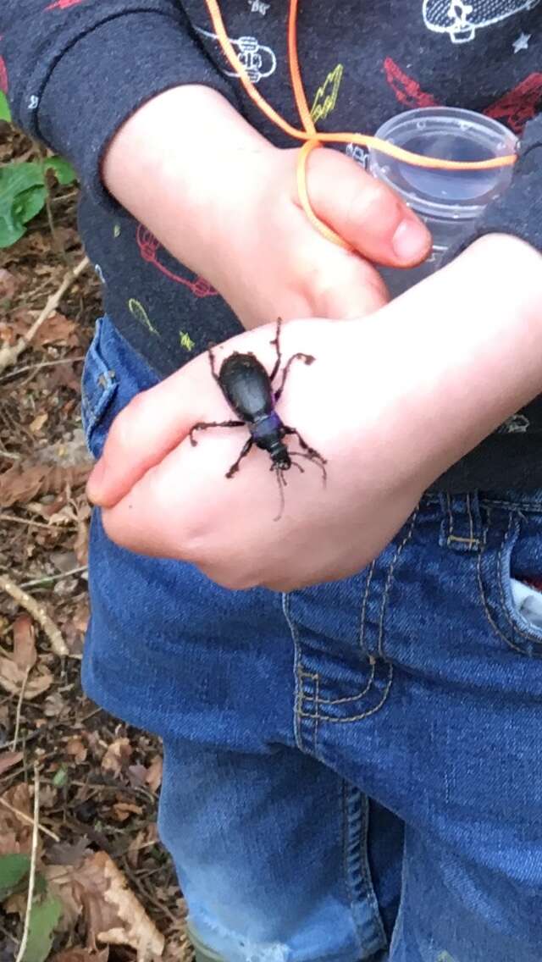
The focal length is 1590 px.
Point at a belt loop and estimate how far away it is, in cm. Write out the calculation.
Pixel: (461, 522)
Edge pixels: (457, 494), (464, 550)
Apparent size = sqrt((464 - 457)^2 + (550 - 494)^2) = 56 px
Physical size: about 1.5 cm
Depth = focal length * physical size / apparent size = 1590 * 1.5 / 56 = 42.6 cm
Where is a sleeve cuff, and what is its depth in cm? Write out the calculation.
Pixel: (114, 85)
Edge pixels: (45, 141), (184, 30)
Apparent size = sqrt((184 - 45)^2 + (141 - 30)^2) = 178 px
Physical size: about 4.7 cm
Depth = focal length * physical size / apparent size = 1590 * 4.7 / 178 = 42.0 cm
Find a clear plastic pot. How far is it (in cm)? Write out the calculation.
Pixel: (436, 184)
Edge pixels: (406, 290), (461, 111)
Apparent size = sqrt((461 - 406)^2 + (290 - 111)^2) = 187 px
Physical size: about 4.7 cm
Depth = focal length * physical size / apparent size = 1590 * 4.7 / 187 = 40.0 cm
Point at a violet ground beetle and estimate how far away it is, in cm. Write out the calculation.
Pixel: (260, 411)
Edge pixels: (237, 352), (281, 516)
Apparent size = sqrt((281 - 237)^2 + (516 - 352)^2) = 170 px
Physical size: about 3.8 cm
Depth = focal length * physical size / apparent size = 1590 * 3.8 / 170 = 35.5 cm
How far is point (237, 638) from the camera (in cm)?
50.9
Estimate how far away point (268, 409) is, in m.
0.35
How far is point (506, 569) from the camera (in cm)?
42.7
